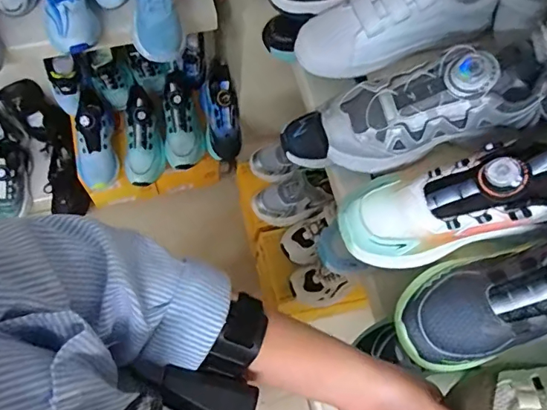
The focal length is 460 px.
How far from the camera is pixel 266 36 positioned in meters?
0.89

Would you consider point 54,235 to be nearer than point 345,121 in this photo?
Yes

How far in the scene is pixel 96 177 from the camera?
1.16m

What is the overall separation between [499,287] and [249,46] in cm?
88.8

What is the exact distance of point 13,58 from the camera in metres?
0.89

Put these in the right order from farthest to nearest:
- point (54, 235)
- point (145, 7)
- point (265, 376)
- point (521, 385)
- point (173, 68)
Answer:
point (173, 68) > point (145, 7) > point (521, 385) > point (265, 376) > point (54, 235)

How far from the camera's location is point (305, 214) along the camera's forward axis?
1.16 meters

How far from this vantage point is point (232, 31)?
112.6 centimetres

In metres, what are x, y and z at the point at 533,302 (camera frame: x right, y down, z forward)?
(0.218, 0.083, 0.403)

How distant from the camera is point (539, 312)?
0.40m

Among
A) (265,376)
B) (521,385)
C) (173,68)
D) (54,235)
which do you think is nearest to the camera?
(54,235)

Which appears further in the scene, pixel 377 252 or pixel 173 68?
pixel 173 68

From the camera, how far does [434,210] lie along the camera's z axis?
437 millimetres

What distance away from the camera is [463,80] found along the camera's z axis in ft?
1.47

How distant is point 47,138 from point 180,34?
2.217ft

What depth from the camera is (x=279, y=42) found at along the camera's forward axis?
0.88 meters

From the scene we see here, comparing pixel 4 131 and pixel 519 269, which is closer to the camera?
pixel 519 269

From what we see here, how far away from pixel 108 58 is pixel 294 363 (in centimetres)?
95.7

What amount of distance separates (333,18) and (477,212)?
0.913 ft

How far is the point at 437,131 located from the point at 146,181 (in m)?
0.84

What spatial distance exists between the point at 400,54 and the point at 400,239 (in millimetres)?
246

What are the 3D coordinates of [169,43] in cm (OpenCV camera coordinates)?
(-19.6, -30.2, 86.7)

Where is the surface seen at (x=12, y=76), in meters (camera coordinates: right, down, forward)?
(-0.689, -0.339, 1.185)
